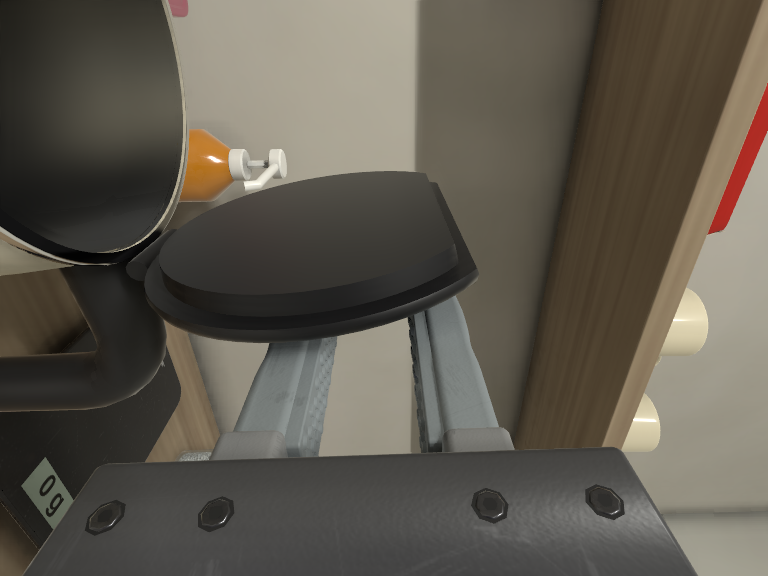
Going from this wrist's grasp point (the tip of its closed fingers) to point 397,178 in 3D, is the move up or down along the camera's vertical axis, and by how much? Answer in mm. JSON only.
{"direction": "up", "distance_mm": 32}

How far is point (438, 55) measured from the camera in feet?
1.374

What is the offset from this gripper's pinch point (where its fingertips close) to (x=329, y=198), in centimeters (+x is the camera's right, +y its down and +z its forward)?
(-1.7, -2.1, -1.6)

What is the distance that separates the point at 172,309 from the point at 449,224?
8.4 centimetres

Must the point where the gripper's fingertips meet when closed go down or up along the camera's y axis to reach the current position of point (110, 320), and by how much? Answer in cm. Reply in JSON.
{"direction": "down", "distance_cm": 2.4}

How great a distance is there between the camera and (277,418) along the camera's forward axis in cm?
8.2

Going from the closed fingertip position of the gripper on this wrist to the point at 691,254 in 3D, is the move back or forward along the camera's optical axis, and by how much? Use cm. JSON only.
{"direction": "forward", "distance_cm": 14.6}

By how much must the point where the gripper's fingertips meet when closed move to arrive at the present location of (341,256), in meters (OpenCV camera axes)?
(-0.007, 0.005, -0.062)

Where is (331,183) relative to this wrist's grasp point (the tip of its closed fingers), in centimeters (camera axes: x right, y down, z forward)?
(-1.8, -3.1, 0.2)

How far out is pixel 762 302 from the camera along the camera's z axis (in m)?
0.574

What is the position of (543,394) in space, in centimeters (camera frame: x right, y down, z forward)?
(22.5, 15.0, 57.2)

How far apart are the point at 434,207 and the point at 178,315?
80 millimetres

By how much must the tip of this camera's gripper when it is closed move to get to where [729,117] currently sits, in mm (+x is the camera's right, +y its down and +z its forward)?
(230, -99, 97)

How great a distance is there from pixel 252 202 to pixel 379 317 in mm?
95

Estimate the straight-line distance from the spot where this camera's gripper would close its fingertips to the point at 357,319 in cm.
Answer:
8.1

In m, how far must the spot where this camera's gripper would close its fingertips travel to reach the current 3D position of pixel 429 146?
0.336

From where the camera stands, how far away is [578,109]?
17.56 inches

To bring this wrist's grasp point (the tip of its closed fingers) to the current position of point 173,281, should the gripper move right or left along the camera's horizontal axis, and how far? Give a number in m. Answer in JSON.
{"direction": "left", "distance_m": 0.051}

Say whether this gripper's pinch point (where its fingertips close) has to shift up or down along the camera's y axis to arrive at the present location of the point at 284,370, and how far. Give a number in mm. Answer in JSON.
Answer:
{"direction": "down", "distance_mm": 32}

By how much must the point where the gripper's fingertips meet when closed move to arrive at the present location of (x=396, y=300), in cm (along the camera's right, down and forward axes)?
(0.7, 1.6, -7.4)
